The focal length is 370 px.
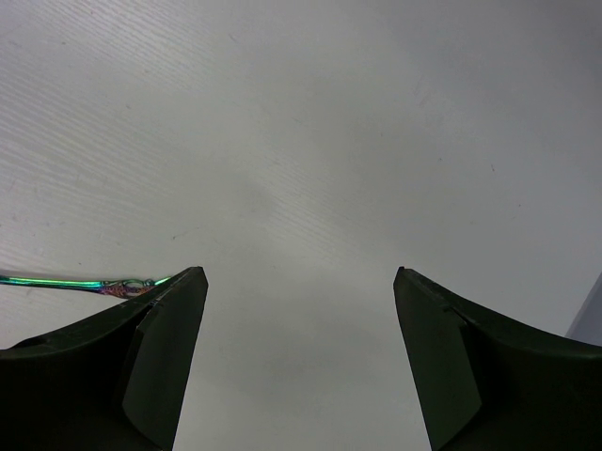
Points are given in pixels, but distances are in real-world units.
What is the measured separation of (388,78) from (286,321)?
0.661 ft

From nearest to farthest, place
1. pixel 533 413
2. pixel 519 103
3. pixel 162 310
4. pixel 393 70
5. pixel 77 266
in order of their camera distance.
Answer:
pixel 533 413 < pixel 162 310 < pixel 77 266 < pixel 393 70 < pixel 519 103

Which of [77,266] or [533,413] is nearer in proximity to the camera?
[533,413]

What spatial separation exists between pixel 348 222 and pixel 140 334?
215 millimetres

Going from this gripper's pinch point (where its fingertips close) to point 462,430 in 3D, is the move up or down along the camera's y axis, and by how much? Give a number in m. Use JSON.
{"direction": "down", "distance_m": 0.028}

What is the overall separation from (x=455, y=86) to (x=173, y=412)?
0.294 metres

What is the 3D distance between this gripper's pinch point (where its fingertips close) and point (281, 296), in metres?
0.142

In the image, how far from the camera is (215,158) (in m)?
0.255

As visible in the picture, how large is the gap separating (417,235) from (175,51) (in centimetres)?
22.6

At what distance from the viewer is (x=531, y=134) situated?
31.8 centimetres

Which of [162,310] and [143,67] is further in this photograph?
[143,67]

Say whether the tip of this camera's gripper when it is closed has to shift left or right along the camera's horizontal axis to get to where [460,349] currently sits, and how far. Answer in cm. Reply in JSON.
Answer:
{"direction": "right", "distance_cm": 3.8}

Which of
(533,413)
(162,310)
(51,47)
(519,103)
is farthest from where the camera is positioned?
(519,103)

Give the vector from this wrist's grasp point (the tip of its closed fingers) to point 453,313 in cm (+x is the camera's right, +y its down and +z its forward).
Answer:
(3.9, 0.2, -5.6)

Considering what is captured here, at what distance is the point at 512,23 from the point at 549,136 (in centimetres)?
10.3

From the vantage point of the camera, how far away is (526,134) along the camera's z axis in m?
0.317

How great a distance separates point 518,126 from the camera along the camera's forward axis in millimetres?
313

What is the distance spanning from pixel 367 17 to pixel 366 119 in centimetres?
7.2

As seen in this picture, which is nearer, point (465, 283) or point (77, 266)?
point (77, 266)

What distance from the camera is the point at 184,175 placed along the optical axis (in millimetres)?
252

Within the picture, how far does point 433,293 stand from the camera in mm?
109

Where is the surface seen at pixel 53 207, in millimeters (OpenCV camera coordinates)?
(-157, -11, 235)

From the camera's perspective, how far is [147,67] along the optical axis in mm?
235

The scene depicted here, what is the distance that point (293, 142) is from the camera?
267mm

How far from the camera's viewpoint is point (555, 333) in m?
0.370

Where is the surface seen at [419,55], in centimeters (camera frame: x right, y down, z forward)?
(9.2, -12.8, 27.9)

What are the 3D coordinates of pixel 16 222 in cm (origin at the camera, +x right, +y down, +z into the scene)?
(-17.8, -0.1, 23.1)
